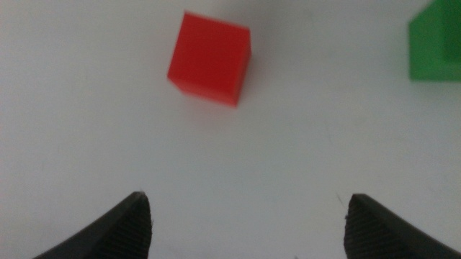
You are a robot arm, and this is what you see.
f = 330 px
Q1. Name the horizontal direction in the image that the red cube at (212,54) should be moved to align with the gripper. Answer in JSON.
A1. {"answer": "right"}

Q2. What displacement of the green cube at (436,24), in camera-frame left/right, up/down and forward/back, would make it coincide with the red cube at (212,54)? Answer in m. Count right and down and forward as positive. Answer in JSON.
A2. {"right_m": -0.155, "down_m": 0.020, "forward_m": 0.001}

